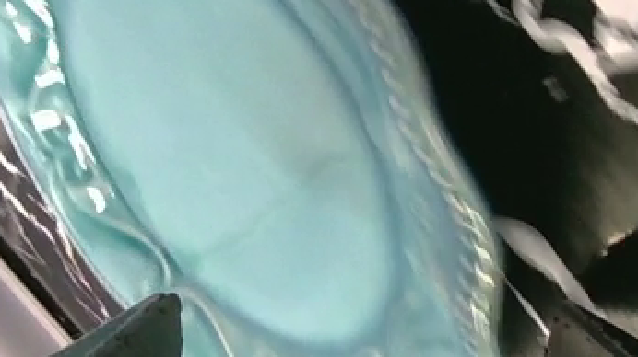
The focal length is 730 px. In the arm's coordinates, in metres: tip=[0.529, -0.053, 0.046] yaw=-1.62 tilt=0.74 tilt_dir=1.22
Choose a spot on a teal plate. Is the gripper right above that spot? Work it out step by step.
Teal plate: at (201, 67)
Where the gripper would land: (412, 270)
Offset right in the picture ≈ -0.071 m
Offset up in the picture ≈ 0.026 m
Picture right, in the arm's axes = (cos(yaw), sin(yaw)) = (cos(-1.62), sin(-1.62)) = (-0.049, -0.999)
Picture up, in the arm's axes = (-sin(yaw), cos(yaw)) = (0.999, -0.049)
Move = offset right × picture right + offset up × picture up = -0.071 × (-0.049, -0.999) + 0.026 × (0.999, -0.049) = (0.029, 0.070) m
New position = tip + move = (0.529, -0.053) + (0.029, 0.070) = (0.558, 0.017) m
Length of the move = √(0.029² + 0.070²) = 0.076 m
Lined up (within 0.02 m)? 0.076 ≥ 0.02, so no
